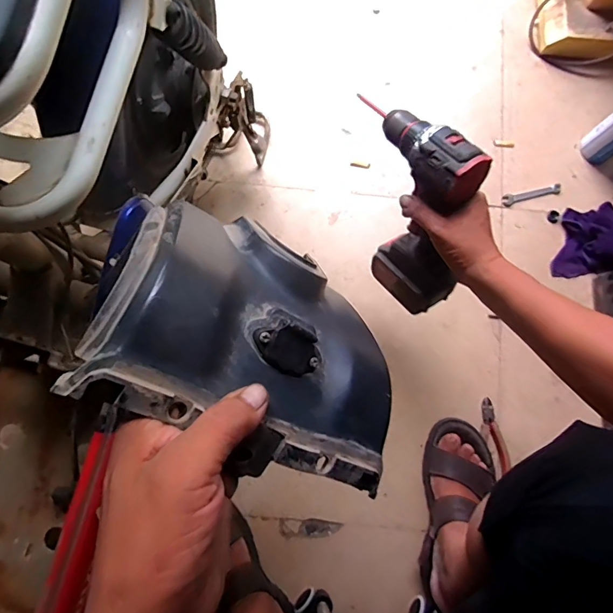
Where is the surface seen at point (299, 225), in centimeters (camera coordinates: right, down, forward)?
(-1.4, -15.2, 80.4)

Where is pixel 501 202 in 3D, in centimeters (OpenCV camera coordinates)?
(38.3, -20.5, 84.1)

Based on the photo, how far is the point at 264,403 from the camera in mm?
235

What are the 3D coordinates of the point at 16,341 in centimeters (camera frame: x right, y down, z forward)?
(-31.4, 3.8, 46.3)

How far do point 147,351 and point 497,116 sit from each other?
898mm

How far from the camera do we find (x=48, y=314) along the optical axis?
1.539ft

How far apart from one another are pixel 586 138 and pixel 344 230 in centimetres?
52.1

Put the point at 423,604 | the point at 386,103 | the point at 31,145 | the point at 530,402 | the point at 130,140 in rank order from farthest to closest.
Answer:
the point at 386,103
the point at 530,402
the point at 423,604
the point at 130,140
the point at 31,145

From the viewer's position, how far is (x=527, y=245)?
83.1 centimetres

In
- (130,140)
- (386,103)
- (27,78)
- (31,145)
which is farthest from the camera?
(386,103)

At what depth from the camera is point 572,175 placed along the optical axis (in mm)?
859

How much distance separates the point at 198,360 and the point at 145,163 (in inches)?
17.42

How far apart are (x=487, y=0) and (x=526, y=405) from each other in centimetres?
83.6

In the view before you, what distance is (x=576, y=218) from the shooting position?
0.828 metres

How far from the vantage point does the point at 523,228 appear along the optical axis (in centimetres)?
83.5

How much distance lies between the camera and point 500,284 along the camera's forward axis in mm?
474

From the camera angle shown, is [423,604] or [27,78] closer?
[27,78]

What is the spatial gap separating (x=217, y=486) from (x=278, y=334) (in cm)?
9.2

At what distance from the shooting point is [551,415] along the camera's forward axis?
771 mm

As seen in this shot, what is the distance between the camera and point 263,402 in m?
0.234

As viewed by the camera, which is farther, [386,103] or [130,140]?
[386,103]

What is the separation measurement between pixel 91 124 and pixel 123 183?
178mm
